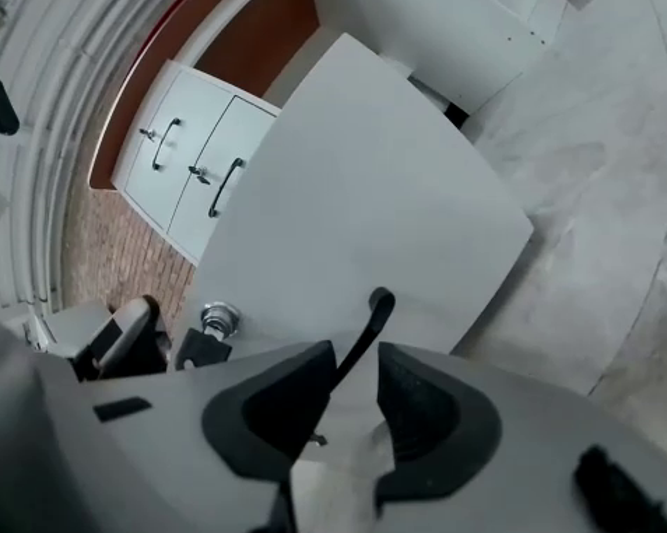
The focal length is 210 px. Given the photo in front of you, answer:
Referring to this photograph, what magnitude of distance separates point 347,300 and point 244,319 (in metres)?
0.05

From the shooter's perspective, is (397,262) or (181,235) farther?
(181,235)

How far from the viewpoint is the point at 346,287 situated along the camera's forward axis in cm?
10.6

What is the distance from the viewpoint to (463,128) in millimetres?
621

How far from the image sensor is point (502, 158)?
0.829ft

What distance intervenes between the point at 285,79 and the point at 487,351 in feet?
3.18

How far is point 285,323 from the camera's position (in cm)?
11.0

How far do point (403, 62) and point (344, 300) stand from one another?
89.3 cm

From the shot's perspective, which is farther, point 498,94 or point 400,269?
point 498,94

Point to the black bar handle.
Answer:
(362,337)

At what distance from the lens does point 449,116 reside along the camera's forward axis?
0.66 metres

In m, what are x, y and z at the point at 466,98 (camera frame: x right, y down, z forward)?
(0.461, -0.584, 0.517)

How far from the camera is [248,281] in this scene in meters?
0.10

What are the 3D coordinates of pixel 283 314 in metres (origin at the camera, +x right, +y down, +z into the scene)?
(-0.026, 0.024, 0.107)

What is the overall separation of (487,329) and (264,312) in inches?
6.79

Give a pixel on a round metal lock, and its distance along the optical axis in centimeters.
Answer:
(223,319), 9.9 centimeters

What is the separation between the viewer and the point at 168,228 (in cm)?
37.2

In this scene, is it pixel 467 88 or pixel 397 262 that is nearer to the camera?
pixel 397 262

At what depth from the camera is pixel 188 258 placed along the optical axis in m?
0.38
